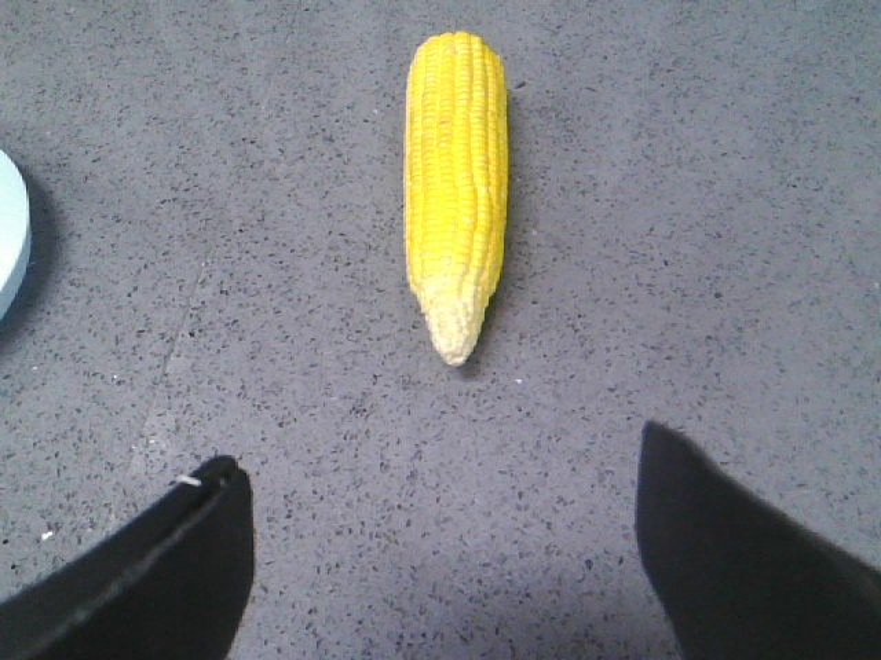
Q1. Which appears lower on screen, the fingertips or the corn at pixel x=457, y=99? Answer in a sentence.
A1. The fingertips are lower in the picture.

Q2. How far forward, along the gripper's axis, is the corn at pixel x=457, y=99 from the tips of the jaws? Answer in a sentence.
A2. In the pointing direction, the distance still to close between the jaws and the corn at pixel x=457, y=99 is 23.2 centimeters.

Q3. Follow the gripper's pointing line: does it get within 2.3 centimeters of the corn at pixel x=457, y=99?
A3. no

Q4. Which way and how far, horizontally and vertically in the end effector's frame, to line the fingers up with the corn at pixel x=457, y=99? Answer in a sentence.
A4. The alignment correction needed for the corn at pixel x=457, y=99 in the end effector's frame is 0.5 centimeters to the right and 5.4 centimeters up.

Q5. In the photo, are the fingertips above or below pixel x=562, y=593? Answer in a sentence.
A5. The fingertips appear above pixel x=562, y=593 in the photo.

